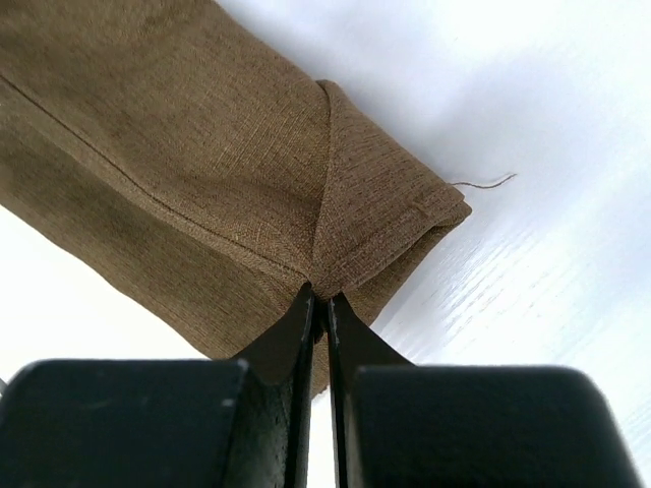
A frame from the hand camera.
**Question:** Tell me the distance between the spot at (466,351) and the spot at (4,141). Answer in millimetres. Answer in a sentence.
**Answer:** The distance is about 246 millimetres.

**Question:** How much greater is the camera distance to the spot at (70,354) than to the spot at (632,328)? Answer in millimetres. Tell me briefly.
**Answer:** Roughly 85 millimetres farther from the camera.

**Question:** How far does the camera sit from the spot at (4,141)? Answer in millimetres. Answer in a sentence.
**Answer:** The spot at (4,141) sits about 190 millimetres away.

**Question:** If you measured straight from the spot at (632,328) to the spot at (70,354) with a ruler, what would you get? Answer in millimetres. Answer in a sentence.
**Answer:** They're about 319 millimetres apart.

**Question:** I'd like to know the distance between the spot at (119,278) and the spot at (490,288). Answer in millimetres. Tell me briefly.
**Answer:** 174 millimetres or so.

**Question:** depth of the spot at (419,16)
Answer in millimetres. Tell me briefly.
**Answer:** Depth: 178 millimetres.

**Question:** Please tell me the depth of the spot at (490,288) as seen from the camera. Answer in millimetres. Tell me briefly.
**Answer:** Close to 188 millimetres.

